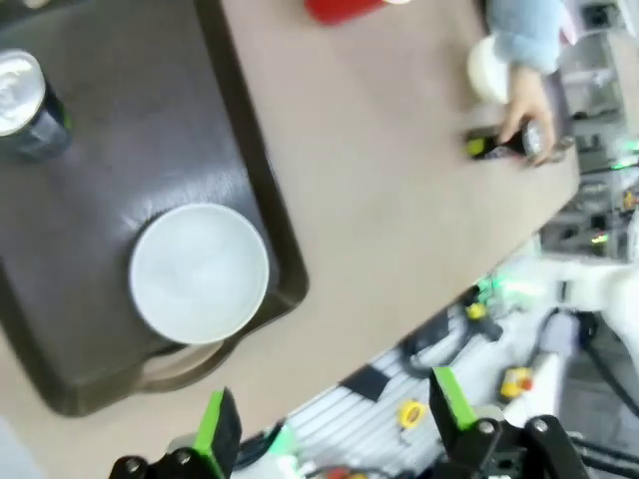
Operator: How far is point (x=124, y=413) from point (x=37, y=75)? (in centimetres)
Robot: 30.7cm
Operator: Estimate how far point (x=440, y=273) lies from point (x=482, y=248) in the physical scene. (in centimetres)
Robot: 11.0cm
Operator: As seen in the photo, which lies farther from the camera: point (x=440, y=273) or point (x=37, y=75)?
Robot: point (x=440, y=273)
Operator: What's the z-distance of point (x=356, y=271) from the camera? (in centimetres)
Robot: 43.5cm
Operator: Quick one: depth of point (x=482, y=248)? (in centimetres)
Robot: 55.6cm
Operator: How far away from the viewer does point (x=124, y=413) sit? (in centimetres)
Robot: 30.1cm
